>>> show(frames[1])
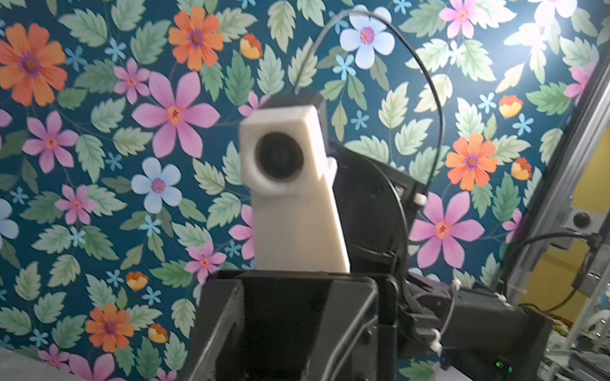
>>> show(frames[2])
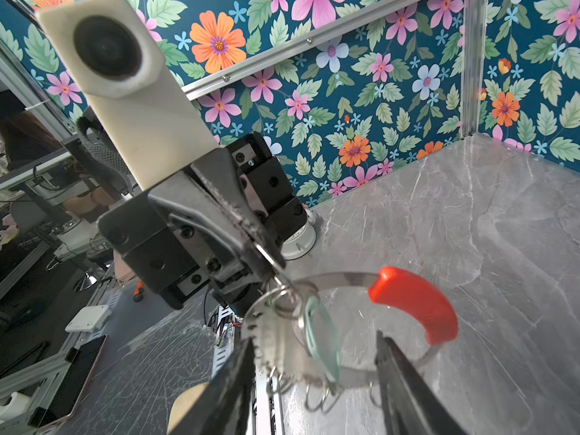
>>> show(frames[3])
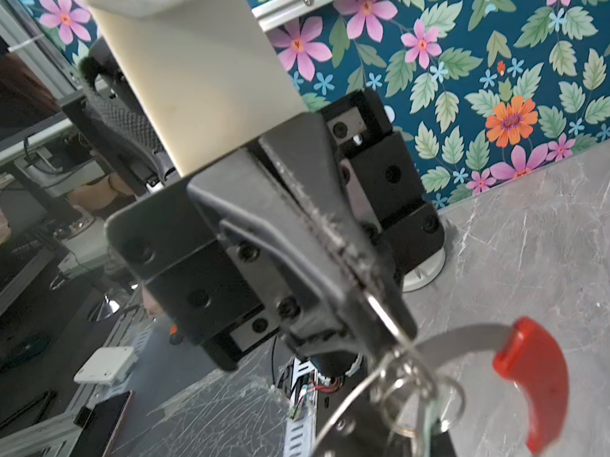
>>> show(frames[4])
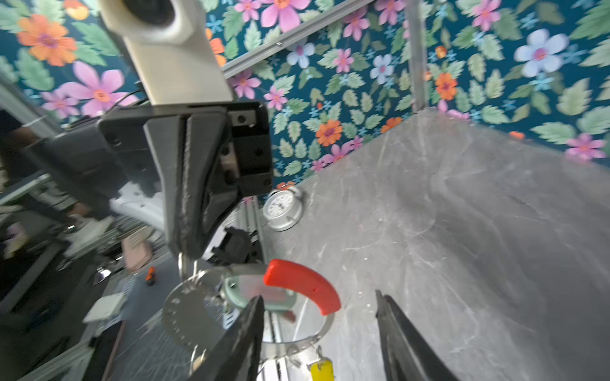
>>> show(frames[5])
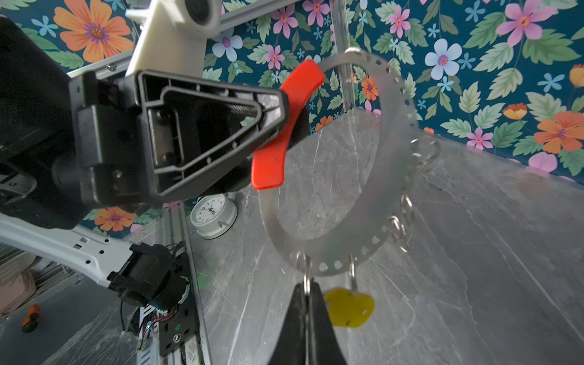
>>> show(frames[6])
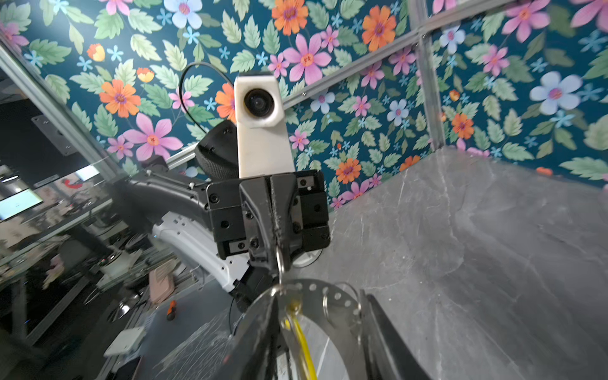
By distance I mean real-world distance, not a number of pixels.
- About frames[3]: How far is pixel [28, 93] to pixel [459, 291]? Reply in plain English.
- Just about 80.6 cm.
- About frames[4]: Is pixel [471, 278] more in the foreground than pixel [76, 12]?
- Yes
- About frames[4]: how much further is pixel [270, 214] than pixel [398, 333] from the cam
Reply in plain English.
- By about 55.6 cm.
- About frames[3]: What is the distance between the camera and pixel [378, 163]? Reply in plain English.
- I'd say 15.6 cm.
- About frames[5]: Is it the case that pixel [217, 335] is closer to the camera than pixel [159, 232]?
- Yes
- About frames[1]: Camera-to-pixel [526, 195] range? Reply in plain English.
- 72.6 cm from the camera.
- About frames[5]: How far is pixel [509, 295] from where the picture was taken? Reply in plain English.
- 30.7 cm or so.
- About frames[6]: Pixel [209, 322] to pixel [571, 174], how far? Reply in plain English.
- Close to 96.9 cm.
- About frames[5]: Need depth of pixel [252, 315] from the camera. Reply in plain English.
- Approximately 38.2 cm.
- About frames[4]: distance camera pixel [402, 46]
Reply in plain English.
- Estimated at 73.1 cm.
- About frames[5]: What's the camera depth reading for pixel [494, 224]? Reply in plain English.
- The depth is 38.4 cm.
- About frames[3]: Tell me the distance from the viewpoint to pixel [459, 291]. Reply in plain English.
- About 52.8 cm.
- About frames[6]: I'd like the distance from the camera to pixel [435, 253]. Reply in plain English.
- About 48.3 cm from the camera.
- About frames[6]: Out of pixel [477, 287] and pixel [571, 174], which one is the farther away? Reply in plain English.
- Pixel [571, 174].
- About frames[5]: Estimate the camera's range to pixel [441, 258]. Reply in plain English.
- That's 36.6 cm.
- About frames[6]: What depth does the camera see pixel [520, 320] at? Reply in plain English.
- I'd say 33.5 cm.
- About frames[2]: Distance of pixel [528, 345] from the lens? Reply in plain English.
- Its depth is about 31.5 cm.
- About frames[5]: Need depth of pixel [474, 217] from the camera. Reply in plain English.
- Its depth is about 40.1 cm.
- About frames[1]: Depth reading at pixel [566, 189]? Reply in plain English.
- I'd estimate 70.6 cm.
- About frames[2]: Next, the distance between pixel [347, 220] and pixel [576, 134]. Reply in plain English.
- About 52.9 cm apart.
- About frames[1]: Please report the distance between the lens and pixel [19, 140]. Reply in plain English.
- 66.6 cm.
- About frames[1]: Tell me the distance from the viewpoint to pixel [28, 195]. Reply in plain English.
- The depth is 66.8 cm.
